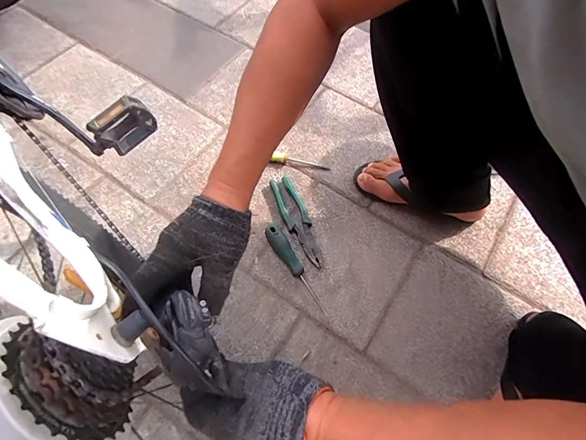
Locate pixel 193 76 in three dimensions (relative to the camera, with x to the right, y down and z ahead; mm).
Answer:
(-249, -361, 867)

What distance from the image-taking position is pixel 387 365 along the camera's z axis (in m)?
0.582

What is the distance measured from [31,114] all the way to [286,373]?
19.29 inches

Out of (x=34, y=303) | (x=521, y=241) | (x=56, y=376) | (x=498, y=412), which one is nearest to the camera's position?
(x=34, y=303)

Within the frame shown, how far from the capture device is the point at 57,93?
2.678 ft

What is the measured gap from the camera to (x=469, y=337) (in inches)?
23.74

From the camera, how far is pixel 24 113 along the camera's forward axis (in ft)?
1.544

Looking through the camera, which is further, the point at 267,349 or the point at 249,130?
the point at 267,349

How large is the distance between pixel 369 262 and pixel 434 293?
132 mm

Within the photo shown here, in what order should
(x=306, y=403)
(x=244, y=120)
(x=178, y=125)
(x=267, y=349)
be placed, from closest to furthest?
(x=306, y=403)
(x=244, y=120)
(x=267, y=349)
(x=178, y=125)

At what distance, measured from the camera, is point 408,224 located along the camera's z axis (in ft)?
2.300

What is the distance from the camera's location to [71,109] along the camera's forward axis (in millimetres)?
796

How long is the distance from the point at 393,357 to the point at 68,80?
94.4 cm

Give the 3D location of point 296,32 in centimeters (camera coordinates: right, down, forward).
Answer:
(0.3, -19.2, 35.3)

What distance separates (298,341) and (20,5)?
1101mm

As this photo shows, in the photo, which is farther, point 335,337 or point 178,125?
point 178,125

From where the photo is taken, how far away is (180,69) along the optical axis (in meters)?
0.882

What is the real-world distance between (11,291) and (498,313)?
69.0 cm

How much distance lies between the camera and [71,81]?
82.9 cm

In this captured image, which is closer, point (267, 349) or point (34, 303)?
point (34, 303)

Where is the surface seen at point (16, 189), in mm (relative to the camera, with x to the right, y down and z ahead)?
(-262, -29, 329)

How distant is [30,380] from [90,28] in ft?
3.154

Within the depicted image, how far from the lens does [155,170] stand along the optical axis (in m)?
0.735
